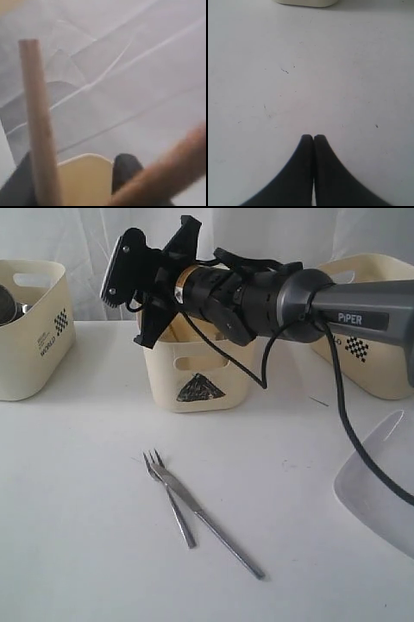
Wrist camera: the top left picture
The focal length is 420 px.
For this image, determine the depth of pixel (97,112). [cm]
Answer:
53.1
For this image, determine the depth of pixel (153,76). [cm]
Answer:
48.5
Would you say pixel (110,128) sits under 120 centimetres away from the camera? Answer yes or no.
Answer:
yes
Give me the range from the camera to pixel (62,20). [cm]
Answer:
53.9
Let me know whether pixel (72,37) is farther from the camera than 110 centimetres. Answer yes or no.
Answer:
no
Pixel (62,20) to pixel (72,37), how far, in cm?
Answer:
2.6
